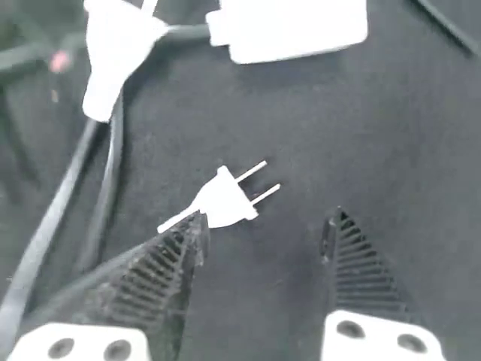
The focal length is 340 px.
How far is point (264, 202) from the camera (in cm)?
15.6
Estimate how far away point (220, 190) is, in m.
0.149
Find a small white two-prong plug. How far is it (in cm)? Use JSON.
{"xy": [226, 199], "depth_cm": 15.1}
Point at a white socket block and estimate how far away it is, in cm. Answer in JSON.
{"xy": [288, 30], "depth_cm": 12.8}
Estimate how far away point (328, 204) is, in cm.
16.3
